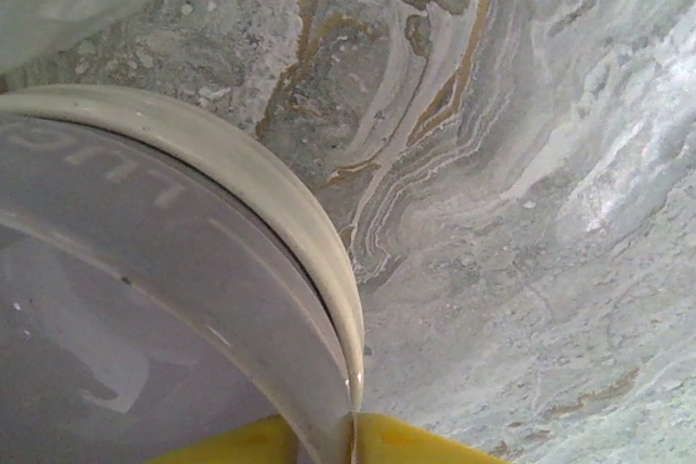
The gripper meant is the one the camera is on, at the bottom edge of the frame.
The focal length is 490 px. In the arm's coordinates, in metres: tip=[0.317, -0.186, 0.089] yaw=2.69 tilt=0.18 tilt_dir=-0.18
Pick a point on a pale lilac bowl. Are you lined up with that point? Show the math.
Pale lilac bowl: at (101, 333)
Where the gripper would land: (325, 441)
Offset right in the picture ≈ -0.064 m
Offset up in the picture ≈ -0.002 m
Picture right, in the arm's axes = (cos(yaw), sin(yaw)) = (cos(2.69), sin(2.69)) = (-0.900, 0.436)
Picture up, in the arm's axes = (-sin(yaw), cos(yaw)) = (-0.436, -0.900)
Move = offset right × picture right + offset up × picture up = -0.064 × (-0.900, 0.436) + (-0.002) × (-0.436, -0.900) = (0.058, -0.026) m
Target = tip + move = (0.317, -0.186) + (0.058, -0.026) = (0.375, -0.212) m
Distance to move = √(0.058² + (-0.026)²) = 0.064 m
Lined up (within 0.02 m)? 0.064 ≥ 0.02, so no
